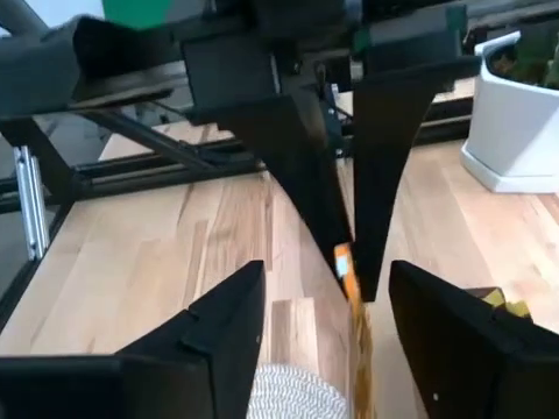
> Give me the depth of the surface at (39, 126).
Close to 51.9 cm.
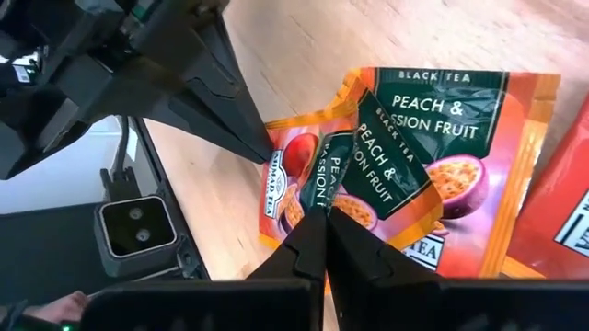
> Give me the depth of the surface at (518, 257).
Close to 8.4 cm.
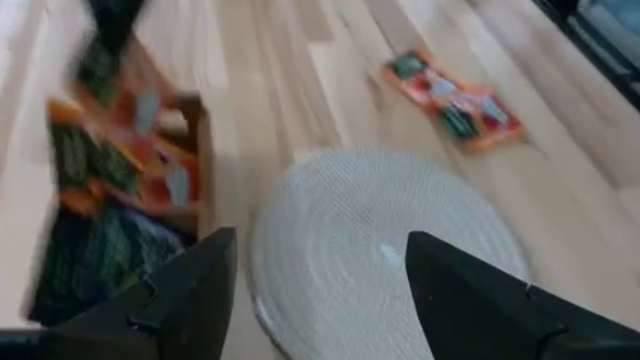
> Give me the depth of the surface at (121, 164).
Close to 25.3 cm.
